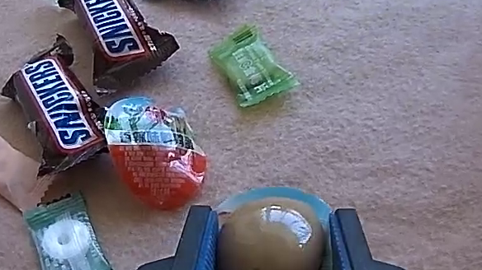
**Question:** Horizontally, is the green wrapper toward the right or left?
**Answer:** left

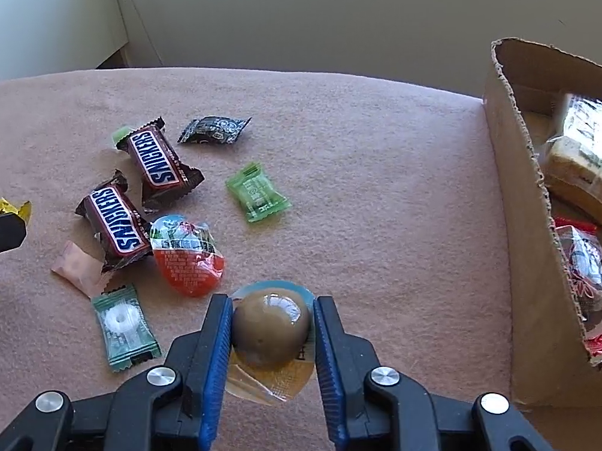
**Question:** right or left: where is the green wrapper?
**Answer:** left

